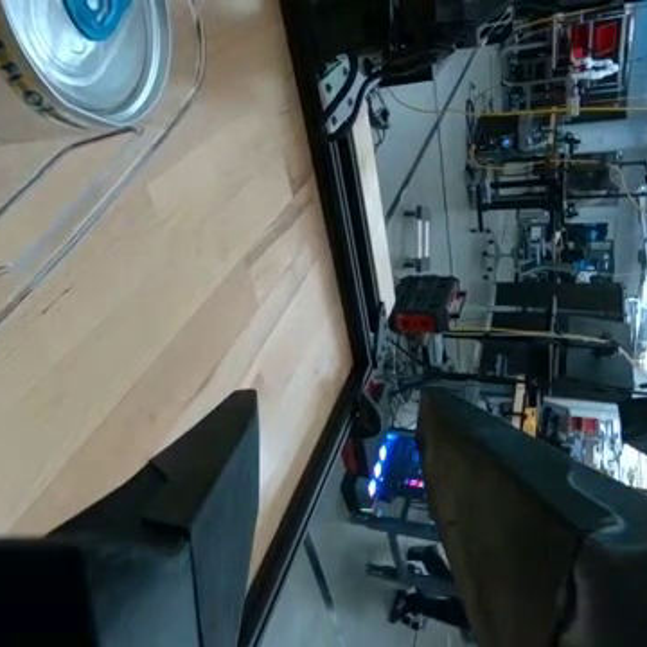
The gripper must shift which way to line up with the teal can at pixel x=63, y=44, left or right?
left
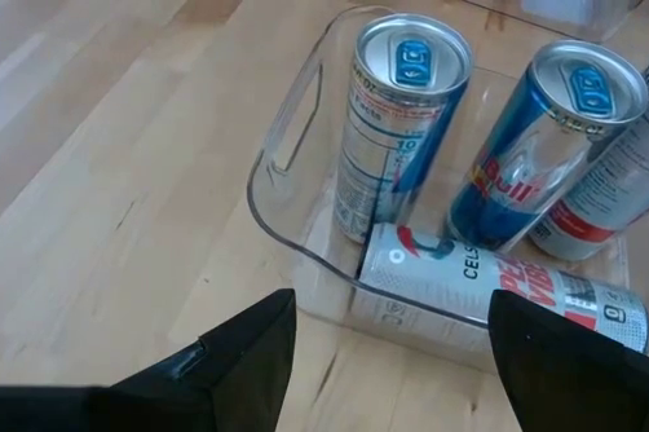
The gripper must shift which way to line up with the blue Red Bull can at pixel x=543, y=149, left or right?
right
